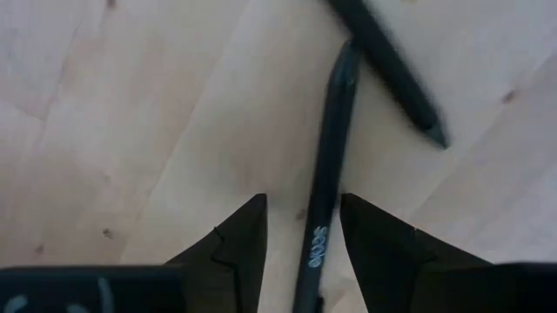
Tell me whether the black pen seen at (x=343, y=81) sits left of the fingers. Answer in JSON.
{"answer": false}
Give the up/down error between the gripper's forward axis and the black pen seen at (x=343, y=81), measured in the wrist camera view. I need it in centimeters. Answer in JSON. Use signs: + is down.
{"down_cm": -4.8}
